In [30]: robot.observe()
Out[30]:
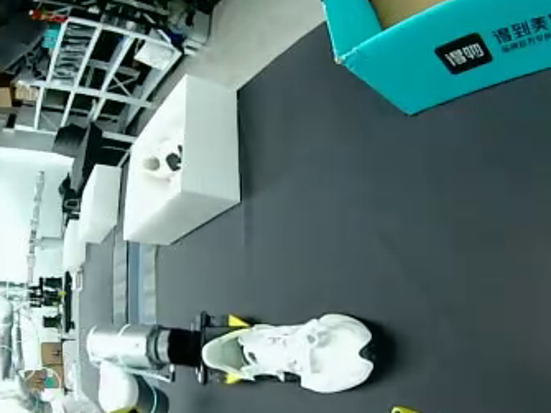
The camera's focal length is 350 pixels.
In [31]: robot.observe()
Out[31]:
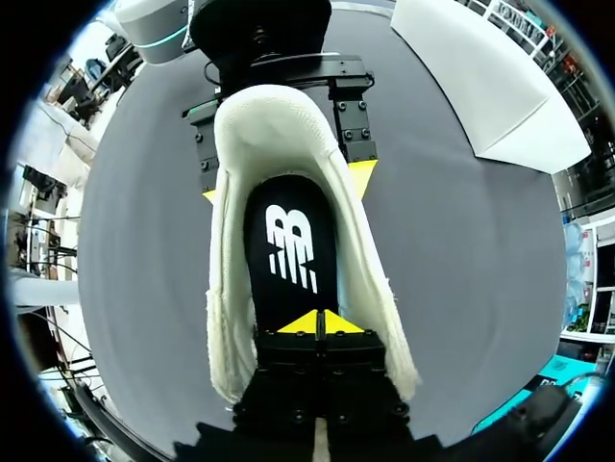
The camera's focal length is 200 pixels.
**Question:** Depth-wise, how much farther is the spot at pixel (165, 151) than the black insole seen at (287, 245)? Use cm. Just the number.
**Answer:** 5.5

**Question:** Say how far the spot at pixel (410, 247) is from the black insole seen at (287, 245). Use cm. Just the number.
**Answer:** 10.9

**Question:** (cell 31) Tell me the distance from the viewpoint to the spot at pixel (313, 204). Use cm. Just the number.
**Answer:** 12.4

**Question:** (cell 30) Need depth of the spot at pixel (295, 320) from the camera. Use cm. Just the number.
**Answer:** 54.4

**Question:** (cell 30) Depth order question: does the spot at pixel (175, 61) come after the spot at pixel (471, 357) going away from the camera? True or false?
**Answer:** true

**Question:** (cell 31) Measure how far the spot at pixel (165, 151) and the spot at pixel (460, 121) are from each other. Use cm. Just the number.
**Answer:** 38.4

